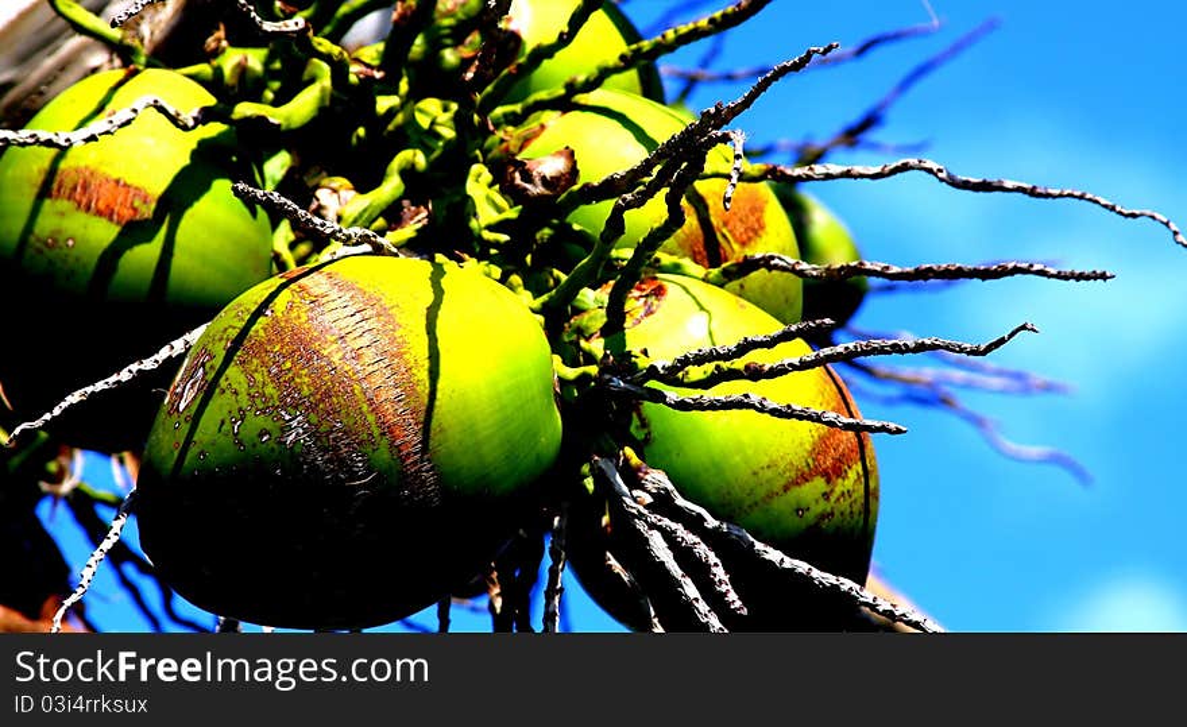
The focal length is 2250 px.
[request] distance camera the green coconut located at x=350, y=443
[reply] 1064 mm
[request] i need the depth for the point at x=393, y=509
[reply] 1072 mm
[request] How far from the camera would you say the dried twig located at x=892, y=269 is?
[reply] 1153 mm
